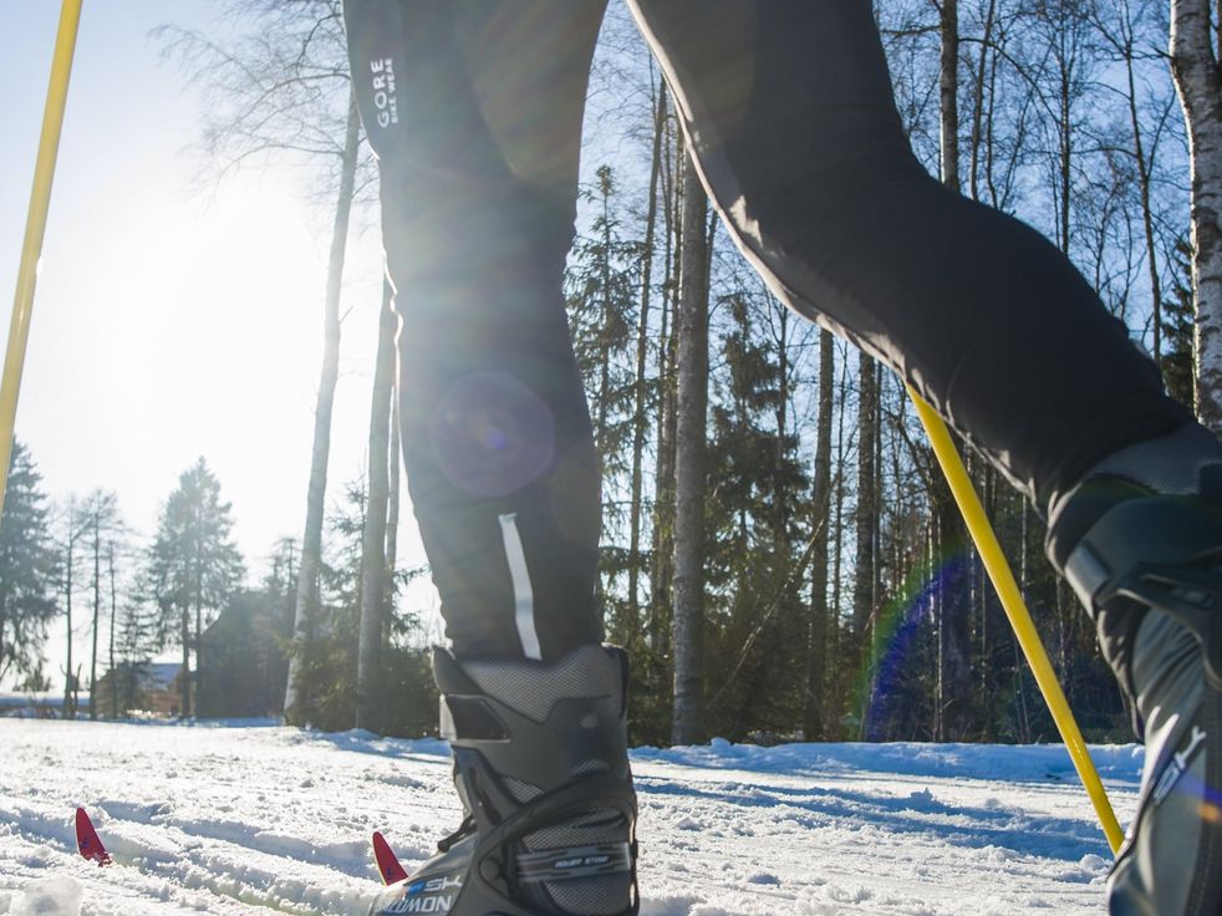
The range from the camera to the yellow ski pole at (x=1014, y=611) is 991 millimeters.
